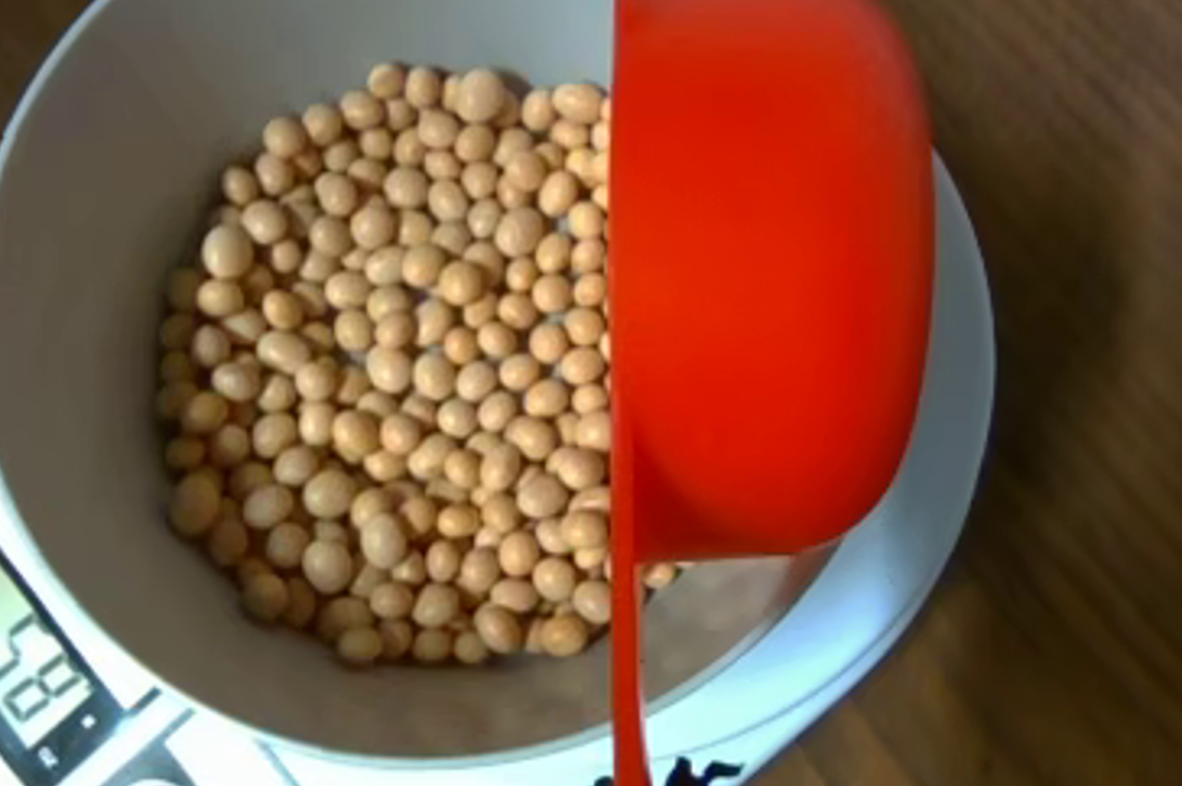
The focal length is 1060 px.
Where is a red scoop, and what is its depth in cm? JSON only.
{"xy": [771, 254], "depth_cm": 8.8}
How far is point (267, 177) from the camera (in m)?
0.167
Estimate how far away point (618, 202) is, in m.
0.087
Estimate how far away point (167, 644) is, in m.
0.138
